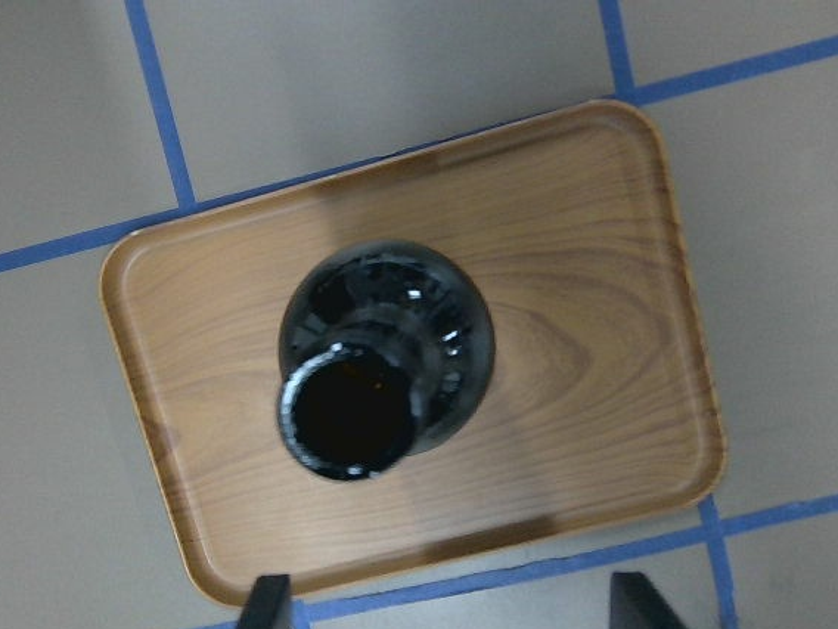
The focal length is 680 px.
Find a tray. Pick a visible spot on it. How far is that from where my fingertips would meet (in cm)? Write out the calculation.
Where the fingertips would meet: at (447, 602), depth ≈ 16.0 cm
Tray: at (595, 428), depth ≈ 37.9 cm
Ahead = object depth - fingertip depth = 37.9 - 16.0 = 21.9 cm
Right of the fingertips ≈ 9.8 cm
Down from the fingertips ≈ -1.6 cm
Distance = √(ahead² + right² + down²) = √(21.9² + 9.8² + (-1.6)²) = 24.0 cm
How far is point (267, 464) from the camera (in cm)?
39.2
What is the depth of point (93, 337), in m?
0.39
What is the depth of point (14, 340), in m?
0.39
